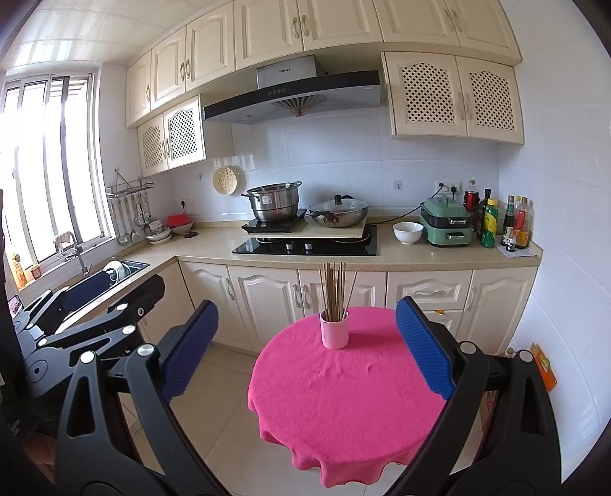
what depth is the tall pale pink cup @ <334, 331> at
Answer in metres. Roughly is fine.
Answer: 0.62 m
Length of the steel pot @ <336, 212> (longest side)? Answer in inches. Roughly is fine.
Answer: 12 in
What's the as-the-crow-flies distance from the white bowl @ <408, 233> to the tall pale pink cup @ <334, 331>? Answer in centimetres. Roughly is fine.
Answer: 65 cm
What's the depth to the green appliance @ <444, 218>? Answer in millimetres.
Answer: 949 mm
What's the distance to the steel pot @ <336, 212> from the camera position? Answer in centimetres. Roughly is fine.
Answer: 112 cm
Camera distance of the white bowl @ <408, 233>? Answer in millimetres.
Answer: 1052 mm
